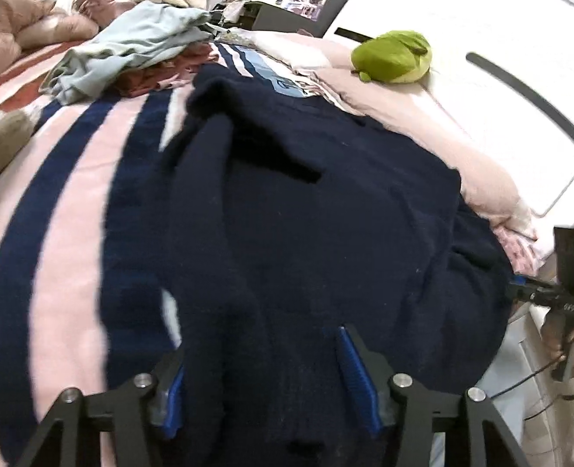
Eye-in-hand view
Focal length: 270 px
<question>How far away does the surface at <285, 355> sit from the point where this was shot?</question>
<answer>4.6 in.</answer>
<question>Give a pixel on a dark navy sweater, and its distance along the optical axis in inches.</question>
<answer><318, 226>, 7.4 in</answer>
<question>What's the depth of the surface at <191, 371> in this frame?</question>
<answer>3.3 in.</answer>
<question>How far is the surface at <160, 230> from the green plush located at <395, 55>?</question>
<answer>32.4 in.</answer>
